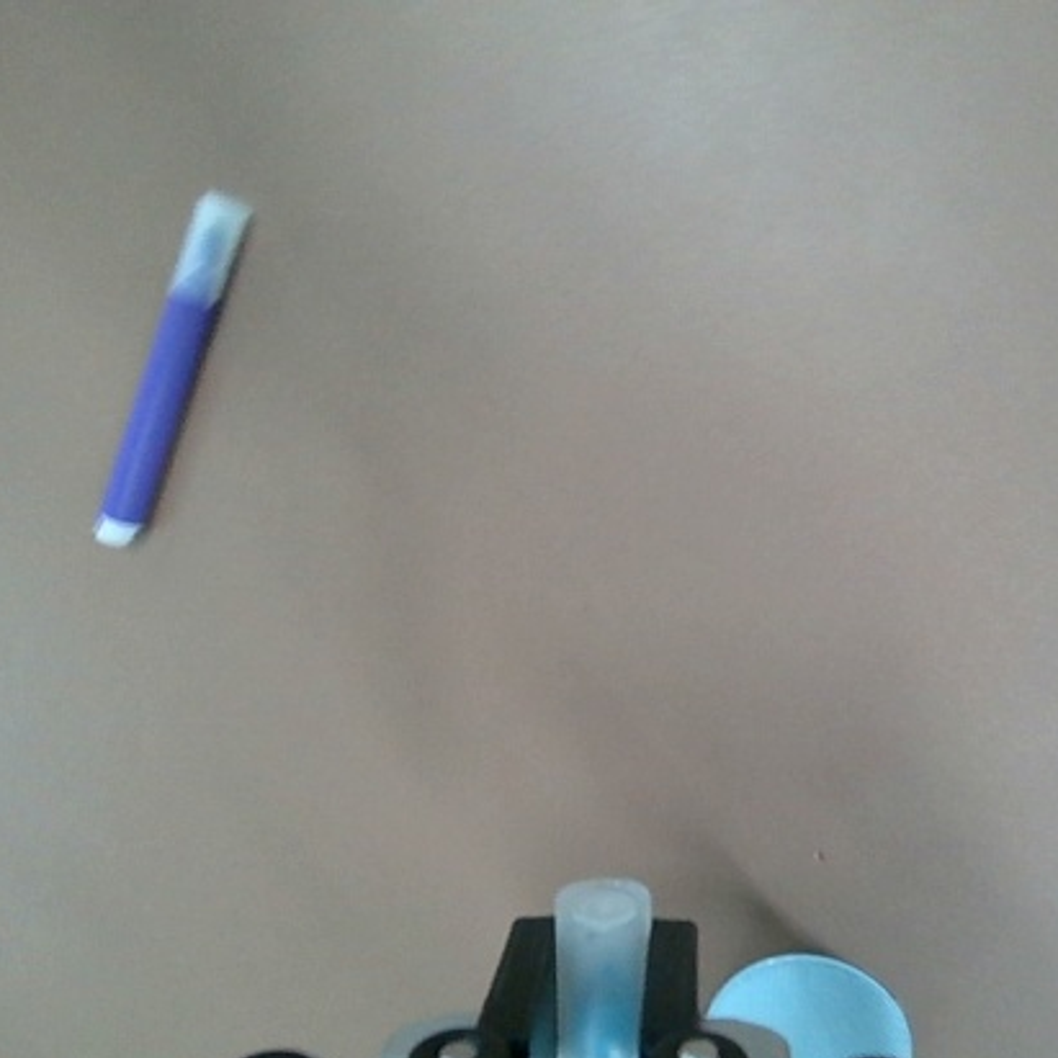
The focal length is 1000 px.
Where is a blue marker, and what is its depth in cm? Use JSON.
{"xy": [220, 220], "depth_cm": 35.2}
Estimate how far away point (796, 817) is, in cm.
37.5
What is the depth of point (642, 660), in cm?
37.0
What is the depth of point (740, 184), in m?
0.332
